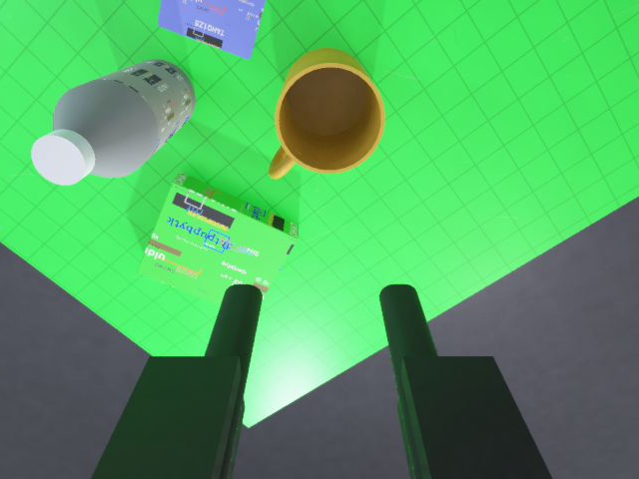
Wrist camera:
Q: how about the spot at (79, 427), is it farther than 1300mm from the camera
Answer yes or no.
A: Yes
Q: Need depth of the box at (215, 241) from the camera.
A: Around 469mm.
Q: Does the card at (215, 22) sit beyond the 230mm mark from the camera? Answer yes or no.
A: Yes
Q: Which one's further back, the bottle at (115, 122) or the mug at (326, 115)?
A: It would be the mug.
